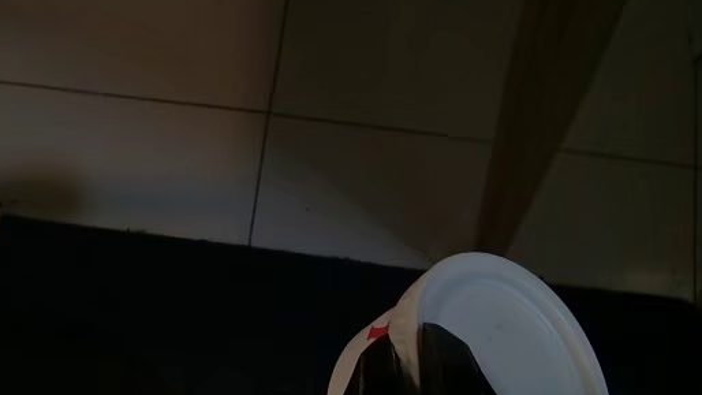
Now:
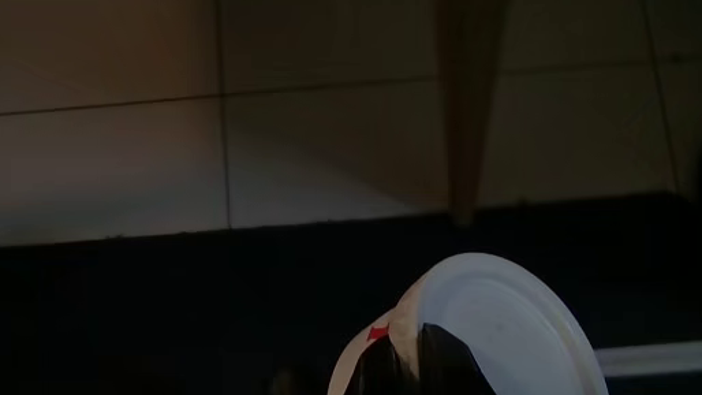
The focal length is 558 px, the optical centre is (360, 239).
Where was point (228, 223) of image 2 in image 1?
[249, 240]
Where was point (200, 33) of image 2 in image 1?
[259, 47]
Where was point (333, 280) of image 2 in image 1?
[340, 318]
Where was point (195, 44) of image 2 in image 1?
[253, 57]
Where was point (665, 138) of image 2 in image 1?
[691, 246]
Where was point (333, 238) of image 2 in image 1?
[349, 276]
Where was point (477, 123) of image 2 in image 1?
[518, 212]
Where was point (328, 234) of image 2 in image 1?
[344, 271]
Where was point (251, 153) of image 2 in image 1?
[286, 176]
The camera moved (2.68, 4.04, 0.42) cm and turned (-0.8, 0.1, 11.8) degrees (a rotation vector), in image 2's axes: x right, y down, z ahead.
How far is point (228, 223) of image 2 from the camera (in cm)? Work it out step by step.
Same point in image 1: (249, 240)
Lens distortion: small
With the camera's turn undone = (249, 240) rotated by (0.8, -0.1, -11.8) degrees = (250, 255)
Shift in y = 255 − 223 = 32 px
Pixels from centre = 255 − 239 = 16 px
Depth = (focal length × move down − pixels from centre × move ahead) ÷ shift = (558 × 4.04 − 16 × 0.42) ÷ 32 = (2254.32 − 6.72) ÷ 32 = 2247.6 ÷ 32 = 70.2 cm
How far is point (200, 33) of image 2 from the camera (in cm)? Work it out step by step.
Same point in image 1: (259, 47)
Lens distortion: small
With the camera's turn undone = (259, 47) rotated by (0.8, -0.1, -11.8) degrees = (219, 63)
Shift in y = 63 − 33 = 30 px
Pixels from centre = 63 − 239 = -176 px
Depth = (focal length × move down − pixels from centre × move ahead) ÷ shift = (558 × 4.04 − (-176) × 0.42) ÷ 30 = (2254.32 − (-73.92)) ÷ 30 = 2328.24 ÷ 30 = 77.6 cm
